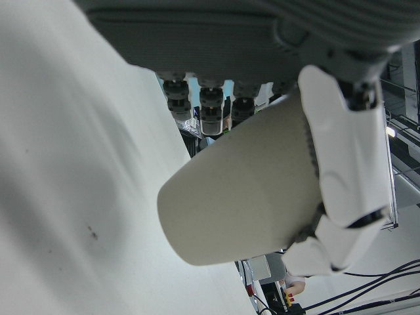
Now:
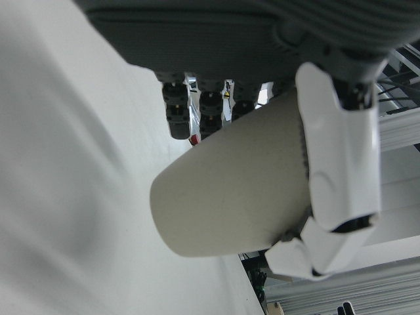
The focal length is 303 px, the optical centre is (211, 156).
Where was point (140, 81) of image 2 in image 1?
[234, 295]
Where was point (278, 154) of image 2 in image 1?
moved
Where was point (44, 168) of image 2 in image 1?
out of view
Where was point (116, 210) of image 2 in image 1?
out of view
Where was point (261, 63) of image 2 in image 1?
on the gripper
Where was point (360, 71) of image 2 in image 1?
on the gripper
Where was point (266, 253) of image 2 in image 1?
on the gripper
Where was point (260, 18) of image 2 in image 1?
on the gripper
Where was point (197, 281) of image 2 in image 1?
out of view
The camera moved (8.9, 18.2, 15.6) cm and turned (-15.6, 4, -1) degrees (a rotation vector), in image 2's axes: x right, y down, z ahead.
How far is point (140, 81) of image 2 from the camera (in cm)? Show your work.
In image 1: (234, 295)
Lens distortion: small
With the camera's turn undone = (234, 295) rotated by (15.6, -4, 1) degrees = (210, 204)
Parallax in y = 204 − 81 = 123 px
Pixels from centre = 204 − 156 = 48 px
Depth = (focal length × move down − pixels from centre × move ahead) / parallax = (303 × 18.2 − 48 × 15.6) / 123 = (5514.6 − 748.8) / 123 = 4765.8 / 123 = 38.7 cm
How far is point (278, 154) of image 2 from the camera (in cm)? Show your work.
In image 1: it moved, so can't triangulate
Estimated depth ≈ 11.1 cm
